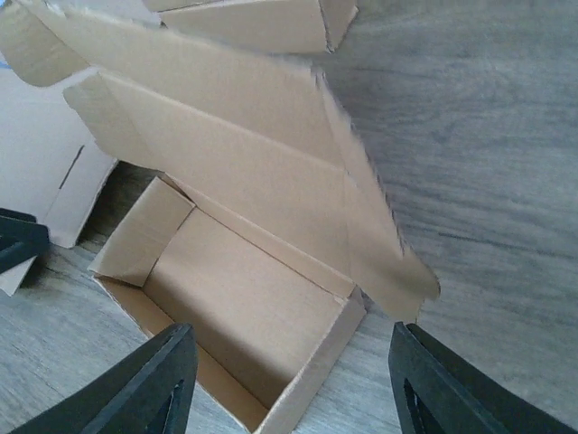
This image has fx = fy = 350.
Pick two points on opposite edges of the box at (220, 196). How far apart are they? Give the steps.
Real size ≈ 21.6 cm
Edges: (125, 21), (322, 383)
Apparent size = √((322 - 125)² + (383 - 21)²) = 412 px
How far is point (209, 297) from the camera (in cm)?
28.2
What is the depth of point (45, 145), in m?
0.450
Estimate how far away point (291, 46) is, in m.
0.351
